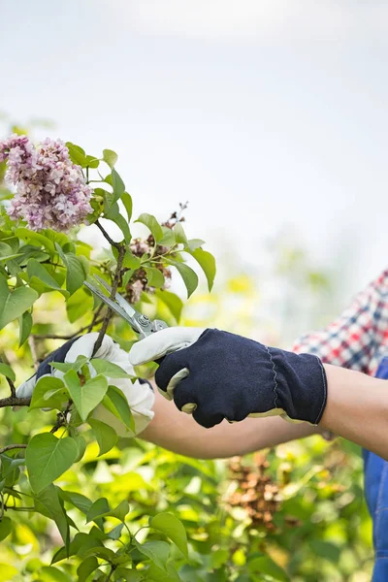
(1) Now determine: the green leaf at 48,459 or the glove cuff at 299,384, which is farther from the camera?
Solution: The glove cuff
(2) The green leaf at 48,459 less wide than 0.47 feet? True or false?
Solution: True
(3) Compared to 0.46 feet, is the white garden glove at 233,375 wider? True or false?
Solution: False
